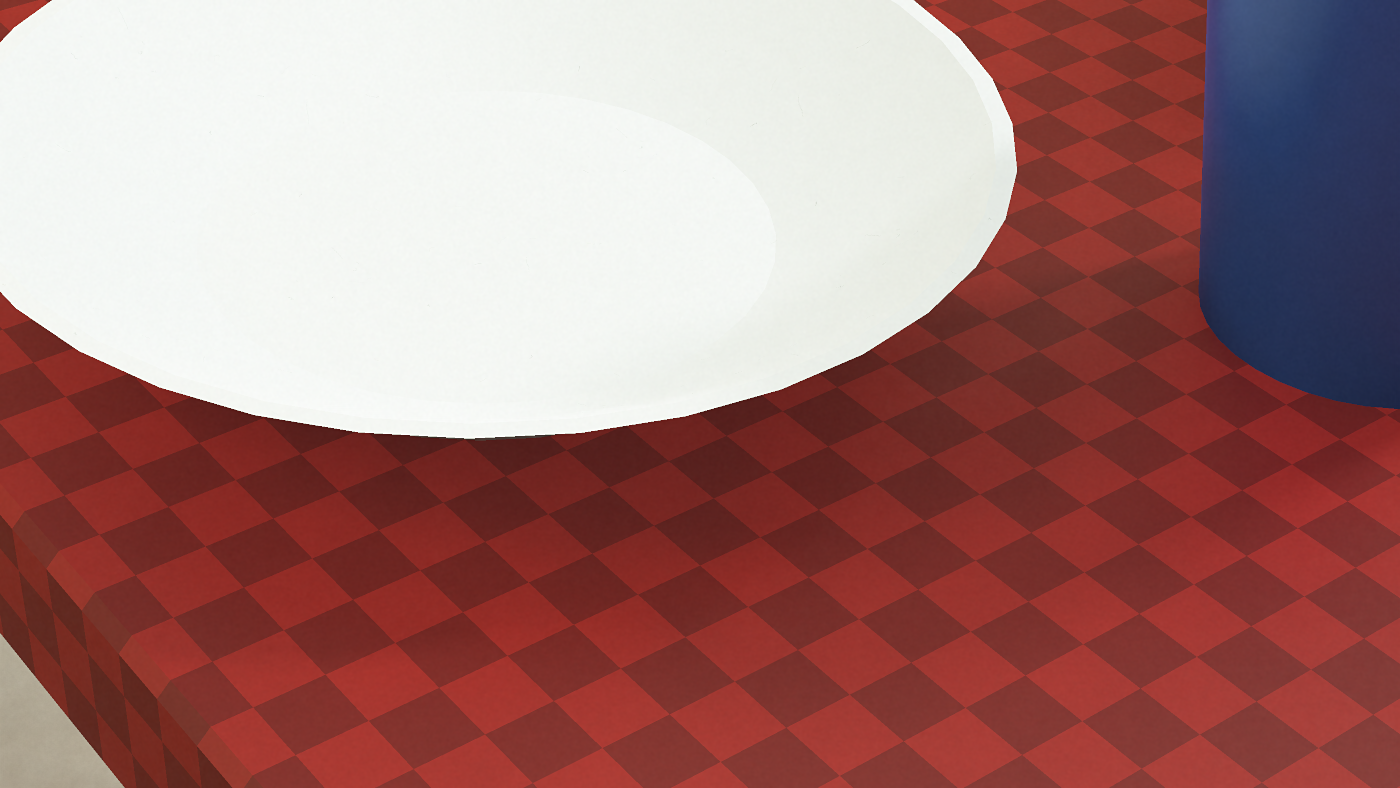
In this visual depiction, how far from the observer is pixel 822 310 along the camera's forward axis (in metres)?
0.354

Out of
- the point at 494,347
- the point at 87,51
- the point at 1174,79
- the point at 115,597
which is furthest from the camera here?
the point at 1174,79

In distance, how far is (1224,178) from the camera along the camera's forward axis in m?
0.356

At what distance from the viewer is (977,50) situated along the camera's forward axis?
44.1 centimetres

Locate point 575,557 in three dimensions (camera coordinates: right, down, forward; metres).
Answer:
(-0.016, 0.021, 0.327)

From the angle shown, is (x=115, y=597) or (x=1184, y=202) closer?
(x=115, y=597)

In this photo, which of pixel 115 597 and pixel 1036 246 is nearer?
pixel 115 597

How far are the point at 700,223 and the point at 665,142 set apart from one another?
0.024 metres

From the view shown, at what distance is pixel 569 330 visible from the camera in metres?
0.361

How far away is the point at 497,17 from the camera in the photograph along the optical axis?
0.422 meters

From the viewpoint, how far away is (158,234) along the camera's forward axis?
0.373 metres

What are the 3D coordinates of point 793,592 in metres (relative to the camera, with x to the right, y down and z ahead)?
(0.012, 0.025, 0.323)

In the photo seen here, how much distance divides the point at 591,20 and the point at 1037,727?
0.165m

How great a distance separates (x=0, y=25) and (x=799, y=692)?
0.209m

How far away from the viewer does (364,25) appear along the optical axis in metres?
0.418

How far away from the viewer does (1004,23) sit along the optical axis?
1.475 ft

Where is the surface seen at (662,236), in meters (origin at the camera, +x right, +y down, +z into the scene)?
(-0.006, -0.024, 0.382)

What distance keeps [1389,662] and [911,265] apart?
8.4cm

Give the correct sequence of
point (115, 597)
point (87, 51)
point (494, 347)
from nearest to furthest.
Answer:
point (115, 597) → point (494, 347) → point (87, 51)

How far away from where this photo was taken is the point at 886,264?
14.07 inches

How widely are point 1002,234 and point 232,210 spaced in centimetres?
11.7

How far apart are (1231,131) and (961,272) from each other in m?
0.044

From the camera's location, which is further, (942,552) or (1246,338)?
(1246,338)
